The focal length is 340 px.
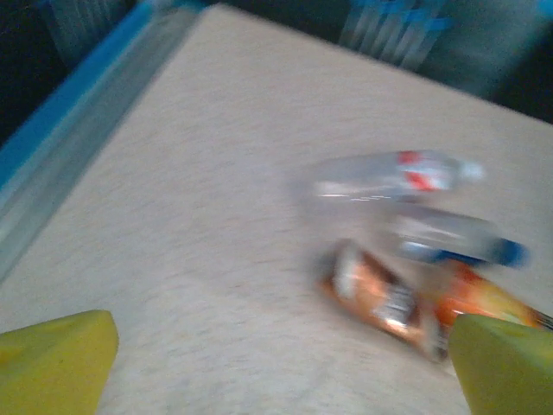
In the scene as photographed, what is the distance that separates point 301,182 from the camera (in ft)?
1.361

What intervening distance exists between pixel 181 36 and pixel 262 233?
0.355 m

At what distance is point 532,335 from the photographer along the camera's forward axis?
0.243ft

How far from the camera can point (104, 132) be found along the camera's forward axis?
0.411m

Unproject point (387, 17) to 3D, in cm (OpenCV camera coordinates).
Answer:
(16.7, -28.5, 50.2)

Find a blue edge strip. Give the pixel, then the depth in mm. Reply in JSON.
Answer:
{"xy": [78, 95], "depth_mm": 452}

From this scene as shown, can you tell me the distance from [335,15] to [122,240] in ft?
1.489

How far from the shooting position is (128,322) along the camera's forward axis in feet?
1.002

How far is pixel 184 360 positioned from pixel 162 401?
1.39 inches

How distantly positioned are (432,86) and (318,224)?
1.141ft

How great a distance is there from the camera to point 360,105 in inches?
19.75

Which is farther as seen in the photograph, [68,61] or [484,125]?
[484,125]

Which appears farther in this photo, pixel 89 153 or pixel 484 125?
pixel 484 125

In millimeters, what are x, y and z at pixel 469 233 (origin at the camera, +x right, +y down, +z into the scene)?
(209, 29, 361)

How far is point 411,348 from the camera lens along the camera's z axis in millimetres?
340

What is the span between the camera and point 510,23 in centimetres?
46.5

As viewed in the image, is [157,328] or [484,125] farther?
[484,125]

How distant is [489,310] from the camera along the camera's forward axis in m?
0.311
